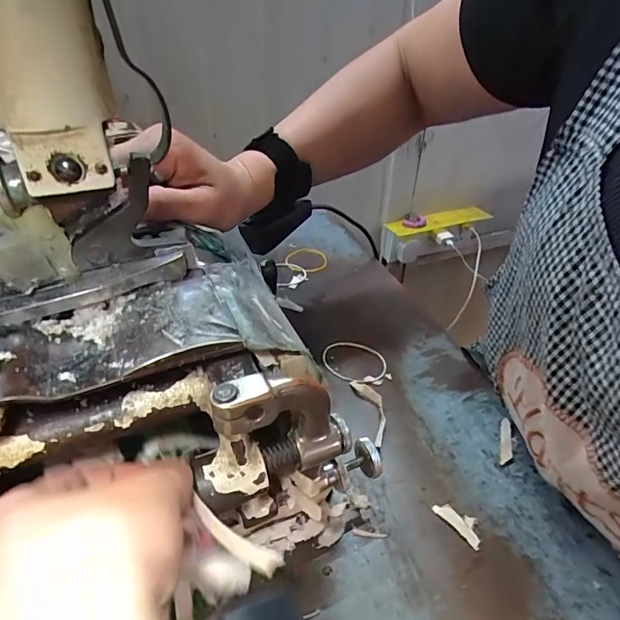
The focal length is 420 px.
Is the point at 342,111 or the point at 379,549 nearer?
the point at 379,549

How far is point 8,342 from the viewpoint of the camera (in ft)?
0.59

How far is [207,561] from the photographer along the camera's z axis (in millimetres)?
168

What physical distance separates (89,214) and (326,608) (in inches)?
9.12

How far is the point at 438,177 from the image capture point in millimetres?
947

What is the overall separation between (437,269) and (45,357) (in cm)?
103.5

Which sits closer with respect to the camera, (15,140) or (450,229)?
(15,140)

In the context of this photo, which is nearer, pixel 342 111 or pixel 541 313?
pixel 541 313

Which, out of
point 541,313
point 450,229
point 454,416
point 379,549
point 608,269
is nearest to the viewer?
point 608,269

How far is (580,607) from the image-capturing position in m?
0.23

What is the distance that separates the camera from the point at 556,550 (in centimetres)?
25.0

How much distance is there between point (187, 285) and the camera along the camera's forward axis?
0.22m

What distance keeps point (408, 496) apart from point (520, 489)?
7.7 cm

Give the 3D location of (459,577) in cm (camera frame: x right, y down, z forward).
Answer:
(8.4, 15.0, 23.8)

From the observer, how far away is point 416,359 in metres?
0.39

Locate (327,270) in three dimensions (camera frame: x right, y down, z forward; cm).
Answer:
(2.1, -4.8, 51.1)

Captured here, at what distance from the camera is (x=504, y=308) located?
11.30 inches

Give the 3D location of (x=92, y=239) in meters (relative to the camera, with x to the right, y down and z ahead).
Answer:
(-0.103, -0.033, 0.200)

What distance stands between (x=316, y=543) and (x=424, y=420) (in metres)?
0.13

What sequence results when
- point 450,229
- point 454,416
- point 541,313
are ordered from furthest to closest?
point 450,229 → point 454,416 → point 541,313

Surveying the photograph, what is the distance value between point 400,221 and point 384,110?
646mm

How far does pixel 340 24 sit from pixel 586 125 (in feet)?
2.62

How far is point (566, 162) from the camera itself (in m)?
0.23
